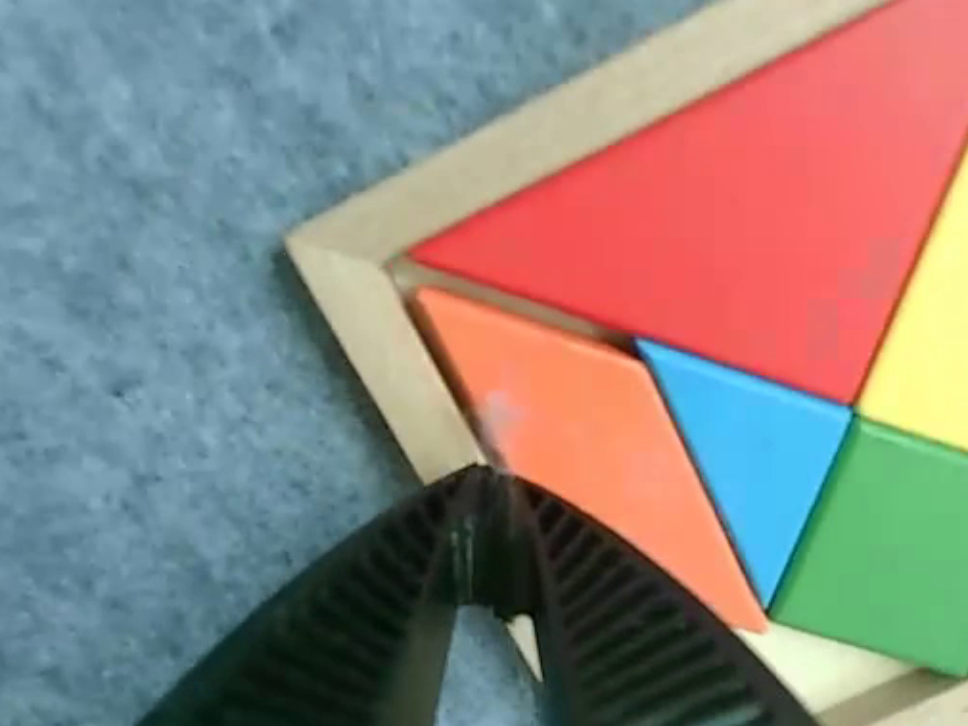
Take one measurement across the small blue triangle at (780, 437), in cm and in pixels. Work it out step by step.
Real size ≈ 2.3 cm
Opposite edges: (703, 474), (846, 406)
Apparent size = √((846 − 703)² + (474 − 406)²) = 158 px
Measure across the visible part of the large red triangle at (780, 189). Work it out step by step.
Real size ≈ 4.4 cm
Opposite edges: (727, 86), (869, 362)
Apparent size = √((869 − 727)² + (362 − 86)²) = 310 px
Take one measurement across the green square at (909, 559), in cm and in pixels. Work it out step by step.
Real size ≈ 3.4 cm
Opposite edges: (872, 647), (957, 451)
Apparent size = √((957 − 872)² + (647 − 451)²) = 214 px
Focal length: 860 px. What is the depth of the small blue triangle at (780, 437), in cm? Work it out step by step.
Depth = focal length × real size / apparent size = 860 × 2.3 / 158 = 12.5 cm
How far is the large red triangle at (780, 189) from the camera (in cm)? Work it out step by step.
Depth = focal length × real size / apparent size = 860 × 4.4 / 310 = 12.2 cm
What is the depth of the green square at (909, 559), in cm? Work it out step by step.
Depth = focal length × real size / apparent size = 860 × 3.4 / 214 = 13.7 cm
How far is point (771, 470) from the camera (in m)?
0.129
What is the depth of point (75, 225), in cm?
12.7
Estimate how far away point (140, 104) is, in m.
0.123
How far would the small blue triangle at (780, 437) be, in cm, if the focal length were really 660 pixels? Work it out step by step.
Depth = focal length × real size / apparent size = 660 × 2.3 / 158 = 9.6 cm
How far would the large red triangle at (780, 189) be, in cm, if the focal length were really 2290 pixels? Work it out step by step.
Depth = focal length × real size / apparent size = 2290 × 4.4 / 310 = 32.5 cm
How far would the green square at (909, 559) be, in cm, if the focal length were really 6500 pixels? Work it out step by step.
Depth = focal length × real size / apparent size = 6500 × 3.4 / 214 = 103.3 cm
